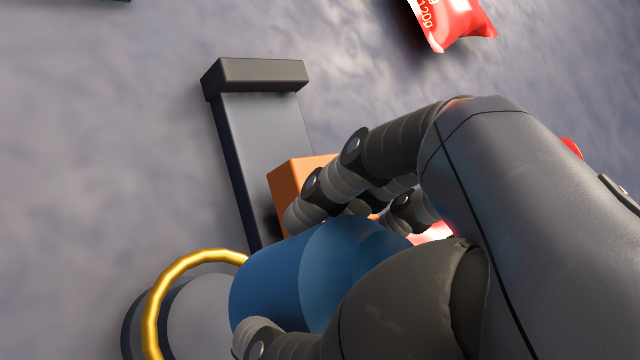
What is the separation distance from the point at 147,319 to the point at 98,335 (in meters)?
0.066

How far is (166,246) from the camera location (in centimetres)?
34.1

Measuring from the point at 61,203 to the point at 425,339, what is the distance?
10.87 inches

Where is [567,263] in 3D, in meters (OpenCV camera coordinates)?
(0.038, 0.013, 0.080)

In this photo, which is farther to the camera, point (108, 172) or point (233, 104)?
point (233, 104)

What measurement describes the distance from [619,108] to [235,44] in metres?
0.690

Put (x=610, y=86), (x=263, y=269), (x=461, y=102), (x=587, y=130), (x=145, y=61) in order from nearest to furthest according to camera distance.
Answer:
1. (x=461, y=102)
2. (x=263, y=269)
3. (x=145, y=61)
4. (x=587, y=130)
5. (x=610, y=86)

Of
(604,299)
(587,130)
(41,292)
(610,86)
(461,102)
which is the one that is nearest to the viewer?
(604,299)

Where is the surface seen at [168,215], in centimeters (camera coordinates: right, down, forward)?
(-10.0, 2.3, 34.8)

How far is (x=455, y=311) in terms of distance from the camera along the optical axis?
0.095m

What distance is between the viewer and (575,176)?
10.1cm

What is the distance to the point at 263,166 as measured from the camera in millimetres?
383

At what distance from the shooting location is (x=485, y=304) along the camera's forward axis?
90 mm

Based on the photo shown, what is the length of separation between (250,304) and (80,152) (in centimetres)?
18.9

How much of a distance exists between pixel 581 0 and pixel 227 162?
0.784 meters

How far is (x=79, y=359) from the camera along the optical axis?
0.292m

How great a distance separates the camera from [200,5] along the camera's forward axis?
41.9 centimetres

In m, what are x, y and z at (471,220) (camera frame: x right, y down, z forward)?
(0.030, 0.008, 0.104)

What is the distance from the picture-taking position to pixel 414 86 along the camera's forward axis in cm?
54.9

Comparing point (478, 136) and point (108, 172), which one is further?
point (108, 172)

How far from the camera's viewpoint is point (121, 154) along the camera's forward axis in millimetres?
343

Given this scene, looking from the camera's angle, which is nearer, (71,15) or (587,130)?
(71,15)

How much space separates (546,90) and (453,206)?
68.0 cm
